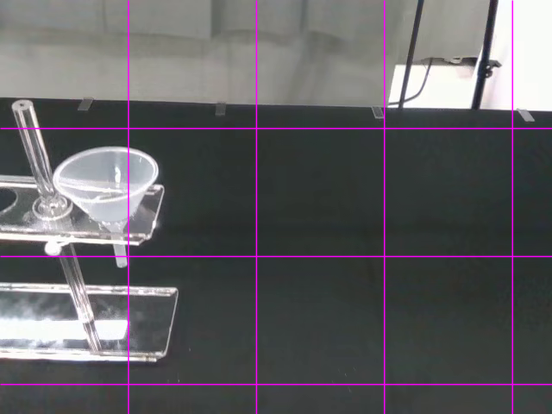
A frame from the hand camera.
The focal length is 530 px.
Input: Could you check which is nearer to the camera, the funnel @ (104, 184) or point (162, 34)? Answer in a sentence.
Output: The closer one is the funnel @ (104, 184).
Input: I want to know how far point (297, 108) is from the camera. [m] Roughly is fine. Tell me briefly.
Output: 1.01 m from the camera.
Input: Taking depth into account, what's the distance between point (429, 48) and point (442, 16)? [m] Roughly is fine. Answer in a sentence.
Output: My estimate is 0.16 m.
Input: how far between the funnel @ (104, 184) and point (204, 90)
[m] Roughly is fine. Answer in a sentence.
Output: I'd say 1.00 m.
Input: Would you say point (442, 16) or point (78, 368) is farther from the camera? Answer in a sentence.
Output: Point (442, 16) is deeper.
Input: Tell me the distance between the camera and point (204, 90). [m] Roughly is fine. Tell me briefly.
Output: Somewhere near 1.46 m.
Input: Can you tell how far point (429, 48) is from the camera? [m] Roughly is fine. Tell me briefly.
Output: 2.54 m, roughly.
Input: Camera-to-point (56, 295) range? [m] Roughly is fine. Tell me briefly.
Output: Depth: 0.64 m.
